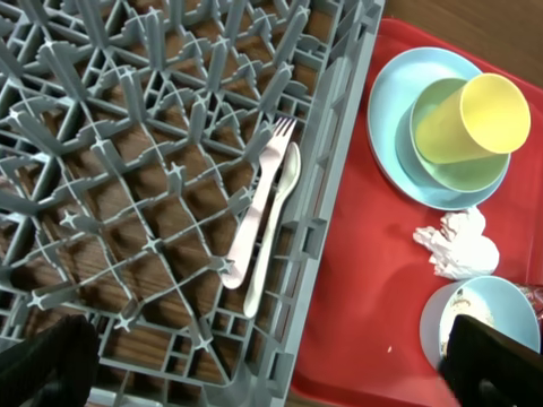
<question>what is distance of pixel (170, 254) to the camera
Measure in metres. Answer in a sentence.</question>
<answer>From the viewpoint of this photo, pixel (170, 254) is 0.327 m away.</answer>
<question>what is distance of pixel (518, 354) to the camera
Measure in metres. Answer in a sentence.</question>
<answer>From the viewpoint of this photo, pixel (518, 354) is 0.070 m away.</answer>
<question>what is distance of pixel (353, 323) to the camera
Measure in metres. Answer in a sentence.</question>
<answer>From the viewpoint of this photo, pixel (353, 323) is 0.361 m away.</answer>
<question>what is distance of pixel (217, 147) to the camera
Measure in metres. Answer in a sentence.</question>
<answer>From the viewpoint of this photo, pixel (217, 147) is 0.340 m away.</answer>
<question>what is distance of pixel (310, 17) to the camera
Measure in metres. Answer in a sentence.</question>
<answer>From the viewpoint of this photo, pixel (310, 17) is 0.396 m away.</answer>
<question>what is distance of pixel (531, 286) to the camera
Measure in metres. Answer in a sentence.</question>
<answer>From the viewpoint of this photo, pixel (531, 286) is 0.401 m away.</answer>
